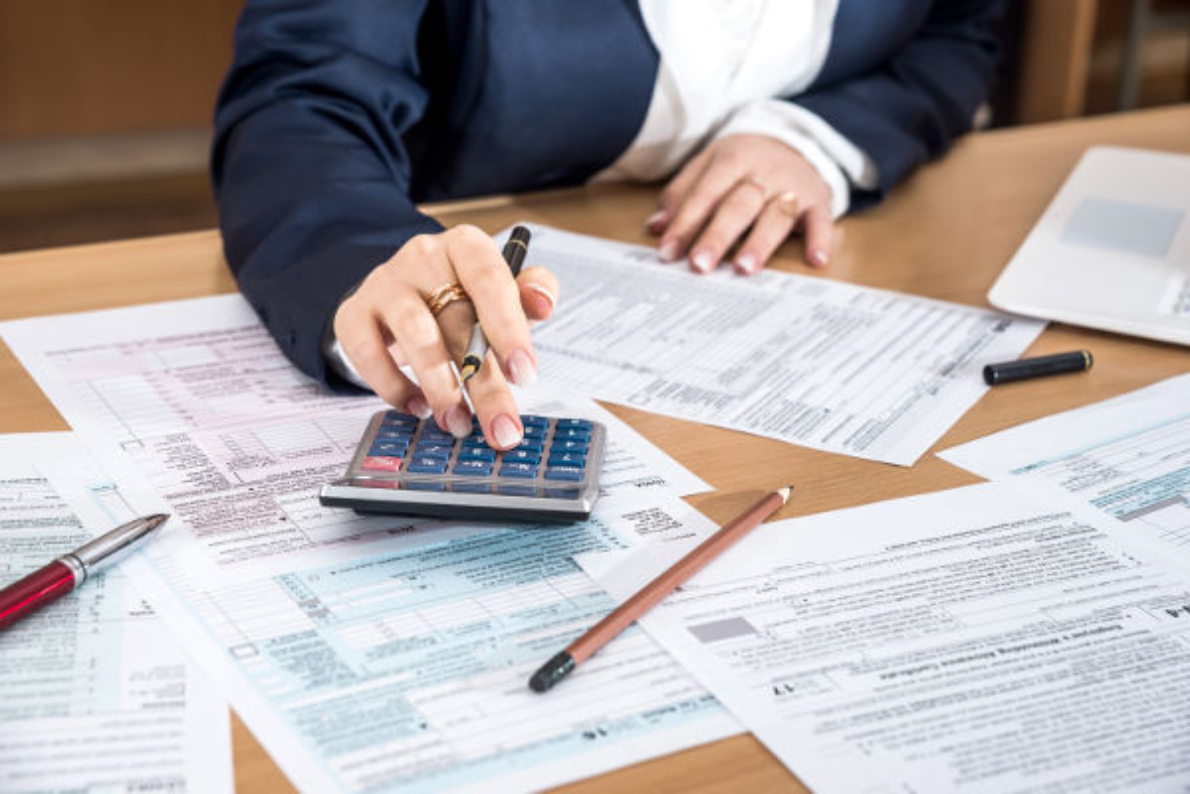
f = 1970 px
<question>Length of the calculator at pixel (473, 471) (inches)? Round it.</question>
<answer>Looks like 5 in.</answer>
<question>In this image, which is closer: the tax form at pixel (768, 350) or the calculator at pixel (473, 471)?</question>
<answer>Looks like the calculator.</answer>
